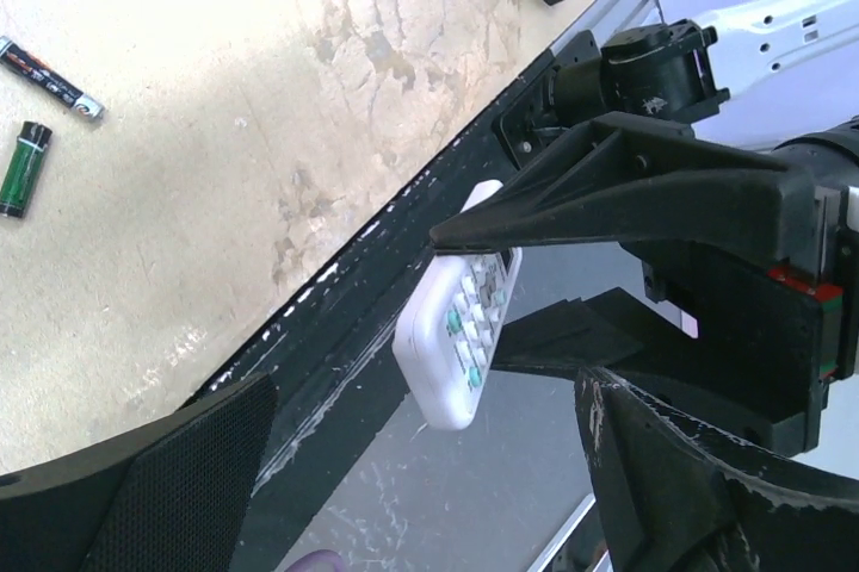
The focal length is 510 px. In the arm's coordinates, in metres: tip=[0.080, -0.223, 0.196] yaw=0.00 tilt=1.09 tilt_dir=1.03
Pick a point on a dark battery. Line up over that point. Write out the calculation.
Dark battery: at (6, 53)
Where the gripper would land: (203, 338)
Error right in the image ≈ -0.085 m
Error up in the image ≈ 0.126 m
Image right, in the arm's axes = (cos(yaw), sin(yaw)) = (cos(0.00), sin(0.00)) = (1.000, 0.000)
Image up, in the arm's axes = (-sin(yaw), cos(yaw)) = (0.000, 1.000)
Move = error right × image right + error up × image up = -0.085 × (1.000, 0.000) + 0.126 × (0.000, 1.000) = (-0.085, 0.126) m
New position = tip + move = (0.080, -0.223) + (-0.085, 0.126) = (-0.005, -0.097) m
Distance to move = √((-0.085)² + 0.126²) = 0.152 m
Already lined up (within 0.02 m)? 0.152 ≥ 0.02, so no
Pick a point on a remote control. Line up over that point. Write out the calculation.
Remote control: at (452, 315)
Where the gripper would land: (203, 338)
Error right in the image ≈ 0.021 m
Error up in the image ≈ 0.017 m
Image right, in the arm's axes = (cos(yaw), sin(yaw)) = (cos(0.00), sin(0.00)) = (1.000, 0.000)
Image up, in the arm's axes = (-sin(yaw), cos(yaw)) = (0.000, 1.000)
Move = error right × image right + error up × image up = 0.021 × (1.000, 0.000) + 0.017 × (0.000, 1.000) = (0.021, 0.017) m
New position = tip + move = (0.080, -0.223) + (0.021, 0.017) = (0.101, -0.206) m
Distance to move = √(0.021² + 0.017²) = 0.027 m
Already lined up (within 0.02 m)? 0.027 ≥ 0.02, so no
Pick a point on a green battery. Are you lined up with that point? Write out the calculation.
Green battery: at (35, 136)
Where the gripper would land: (203, 338)
Error right in the image ≈ -0.076 m
Error up in the image ≈ 0.093 m
Image right, in the arm's axes = (cos(yaw), sin(yaw)) = (cos(0.00), sin(0.00)) = (1.000, 0.000)
Image up, in the arm's axes = (-sin(yaw), cos(yaw)) = (0.000, 1.000)
Move = error right × image right + error up × image up = -0.076 × (1.000, 0.000) + 0.093 × (0.000, 1.000) = (-0.076, 0.093) m
New position = tip + move = (0.080, -0.223) + (-0.076, 0.093) = (0.004, -0.130) m
Distance to move = √((-0.076)² + 0.093²) = 0.120 m
Lined up (within 0.02 m)? 0.120 ≥ 0.02, so no
